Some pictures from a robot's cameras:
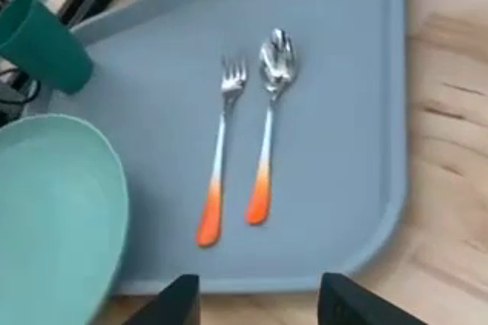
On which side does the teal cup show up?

Left

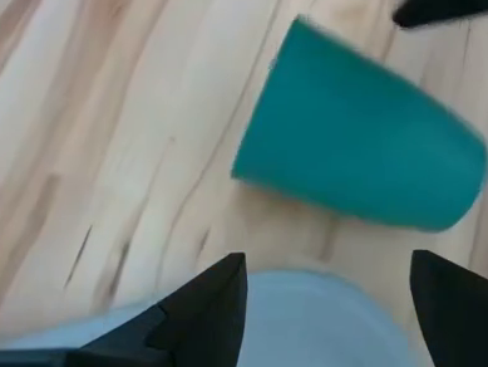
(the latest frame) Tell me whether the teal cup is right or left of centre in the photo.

Right

